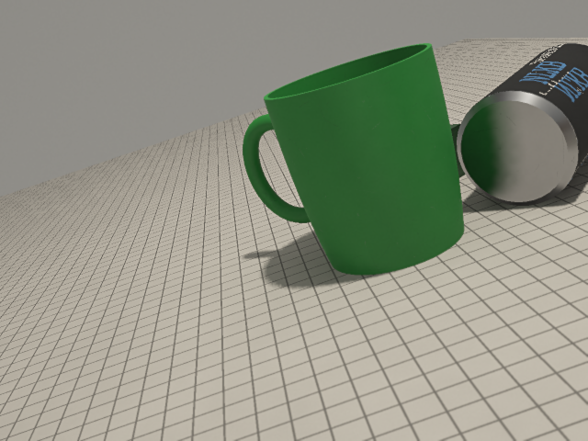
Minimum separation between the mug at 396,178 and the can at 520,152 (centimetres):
0.7 cm
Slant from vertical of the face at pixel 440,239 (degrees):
9°
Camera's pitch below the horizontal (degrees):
16°
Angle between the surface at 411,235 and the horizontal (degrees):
83°
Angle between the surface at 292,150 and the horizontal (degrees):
88°
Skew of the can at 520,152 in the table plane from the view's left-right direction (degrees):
54°
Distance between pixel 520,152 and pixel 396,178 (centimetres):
8.0 cm
